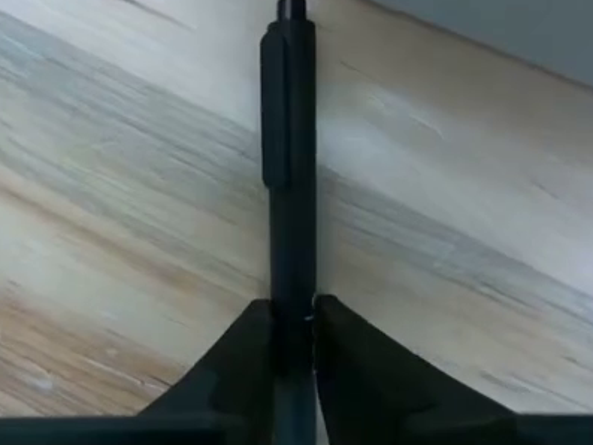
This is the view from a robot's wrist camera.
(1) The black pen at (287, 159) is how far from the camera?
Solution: 9.7 cm.
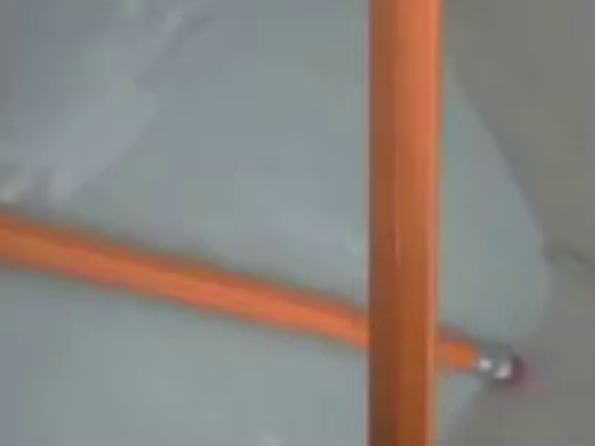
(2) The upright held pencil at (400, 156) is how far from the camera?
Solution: 9.9 cm.
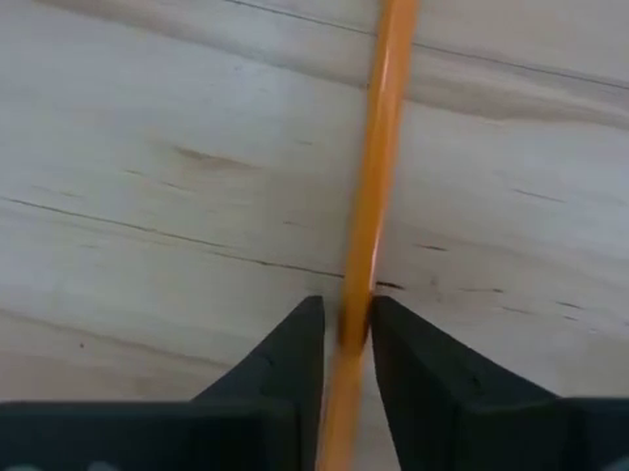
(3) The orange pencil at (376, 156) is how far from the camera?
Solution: 9.8 cm.
